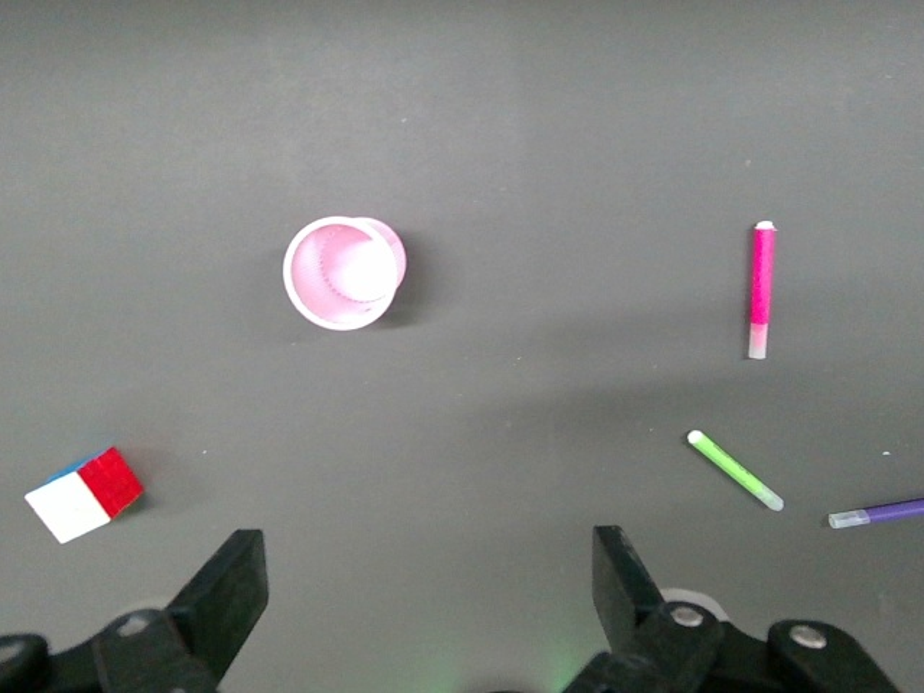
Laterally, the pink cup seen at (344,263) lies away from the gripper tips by 4.2 in to the left.
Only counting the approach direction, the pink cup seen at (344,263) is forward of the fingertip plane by 15.1 in.
